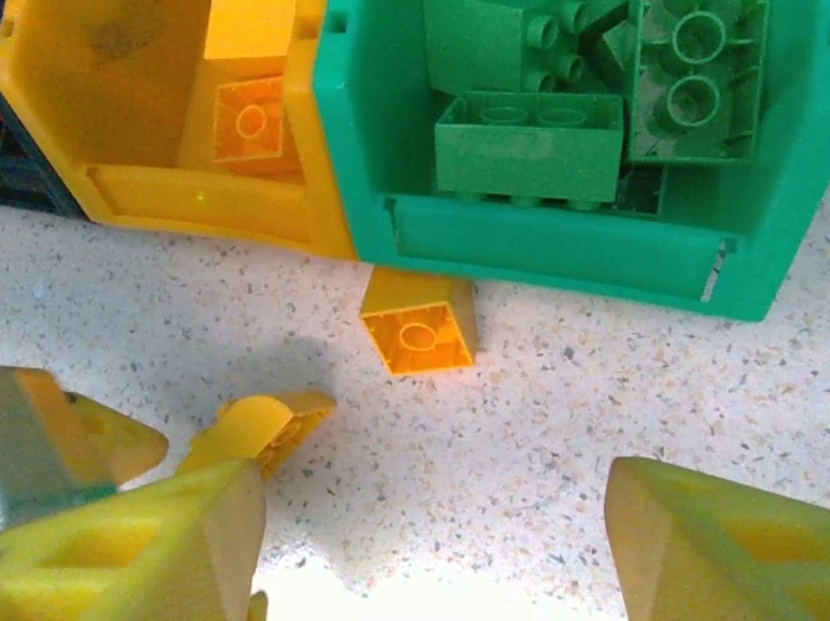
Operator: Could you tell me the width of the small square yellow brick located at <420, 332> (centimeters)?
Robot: about 3.9 centimeters
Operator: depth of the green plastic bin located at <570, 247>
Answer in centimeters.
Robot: about 16.1 centimeters
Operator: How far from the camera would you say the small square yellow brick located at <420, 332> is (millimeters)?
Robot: about 196 millimeters
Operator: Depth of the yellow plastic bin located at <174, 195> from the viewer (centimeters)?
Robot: about 20.6 centimeters
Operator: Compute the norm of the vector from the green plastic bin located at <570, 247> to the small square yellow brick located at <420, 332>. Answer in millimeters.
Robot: about 61 millimeters
